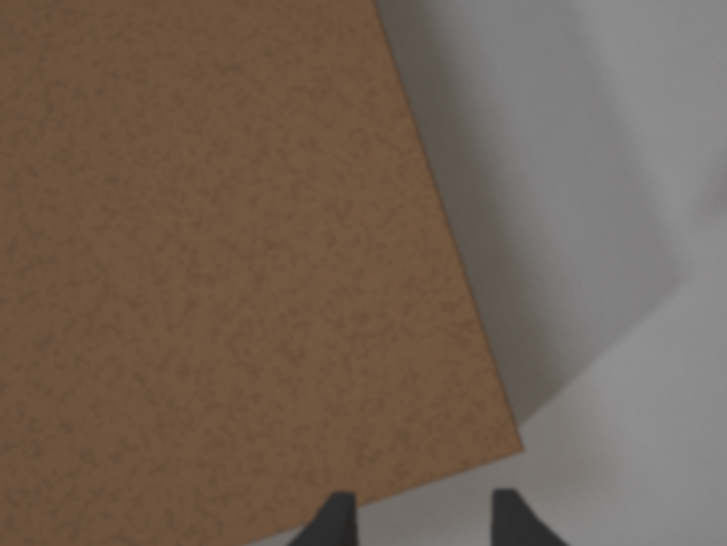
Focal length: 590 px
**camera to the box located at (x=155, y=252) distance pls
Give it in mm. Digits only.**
132

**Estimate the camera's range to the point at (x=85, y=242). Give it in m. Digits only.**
0.132

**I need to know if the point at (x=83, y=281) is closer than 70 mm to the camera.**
Nope

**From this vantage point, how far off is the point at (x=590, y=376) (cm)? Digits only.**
15.3

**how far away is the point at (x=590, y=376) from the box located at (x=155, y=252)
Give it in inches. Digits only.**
4.4

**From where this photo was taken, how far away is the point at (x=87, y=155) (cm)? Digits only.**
13.7

